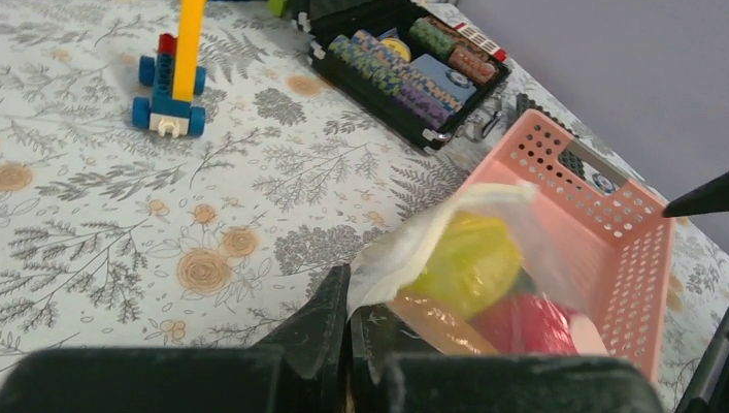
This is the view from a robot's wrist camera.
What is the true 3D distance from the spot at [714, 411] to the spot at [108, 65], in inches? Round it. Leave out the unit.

28

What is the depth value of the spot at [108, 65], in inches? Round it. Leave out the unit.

17

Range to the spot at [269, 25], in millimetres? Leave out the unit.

604

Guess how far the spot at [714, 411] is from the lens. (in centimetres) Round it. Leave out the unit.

45

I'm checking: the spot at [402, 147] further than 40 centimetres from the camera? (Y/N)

Y

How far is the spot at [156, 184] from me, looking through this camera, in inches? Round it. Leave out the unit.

15

